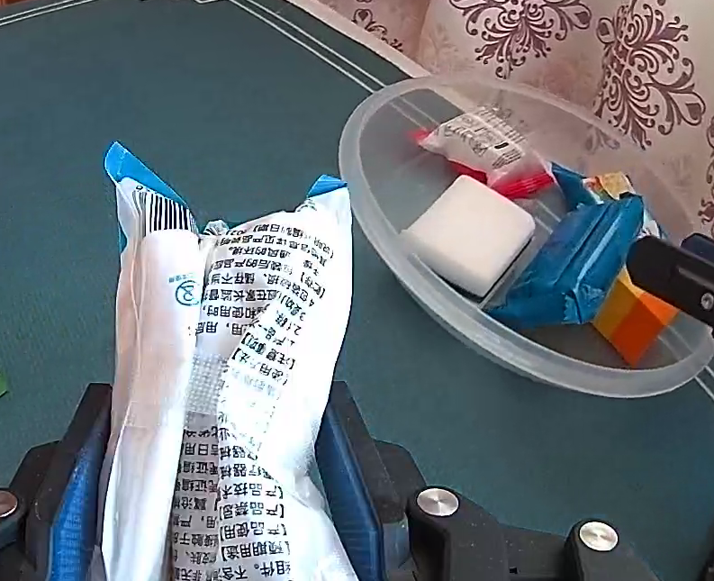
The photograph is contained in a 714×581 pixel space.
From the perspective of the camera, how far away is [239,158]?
0.29 meters

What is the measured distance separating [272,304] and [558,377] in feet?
0.45

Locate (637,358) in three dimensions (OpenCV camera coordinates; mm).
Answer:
(141, 35, 249)

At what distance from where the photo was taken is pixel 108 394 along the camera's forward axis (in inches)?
3.98

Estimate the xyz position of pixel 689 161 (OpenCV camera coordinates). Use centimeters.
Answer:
(22.5, -7.7, 31.3)

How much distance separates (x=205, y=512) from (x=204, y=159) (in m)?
0.23

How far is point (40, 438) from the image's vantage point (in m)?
0.17

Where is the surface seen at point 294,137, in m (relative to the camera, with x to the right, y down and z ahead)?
(-0.035, -0.089, 0.314)

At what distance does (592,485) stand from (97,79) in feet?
1.20

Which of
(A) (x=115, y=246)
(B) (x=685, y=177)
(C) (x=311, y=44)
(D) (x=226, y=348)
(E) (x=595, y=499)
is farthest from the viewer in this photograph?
(C) (x=311, y=44)

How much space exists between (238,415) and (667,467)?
0.22m

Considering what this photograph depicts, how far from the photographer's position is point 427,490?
0.09 meters

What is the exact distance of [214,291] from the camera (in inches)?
4.08

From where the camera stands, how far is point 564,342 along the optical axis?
0.26 m

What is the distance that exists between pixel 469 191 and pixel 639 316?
0.10 meters

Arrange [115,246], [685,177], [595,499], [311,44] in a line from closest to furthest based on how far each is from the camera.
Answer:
[595,499] → [115,246] → [685,177] → [311,44]

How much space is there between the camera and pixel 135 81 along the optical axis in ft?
1.06

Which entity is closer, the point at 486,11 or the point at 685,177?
the point at 685,177

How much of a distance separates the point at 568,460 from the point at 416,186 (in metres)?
0.17

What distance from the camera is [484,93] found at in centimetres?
34.4

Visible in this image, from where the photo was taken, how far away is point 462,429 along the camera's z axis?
215 millimetres

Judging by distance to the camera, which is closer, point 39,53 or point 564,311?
point 564,311

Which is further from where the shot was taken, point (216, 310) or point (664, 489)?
point (664, 489)
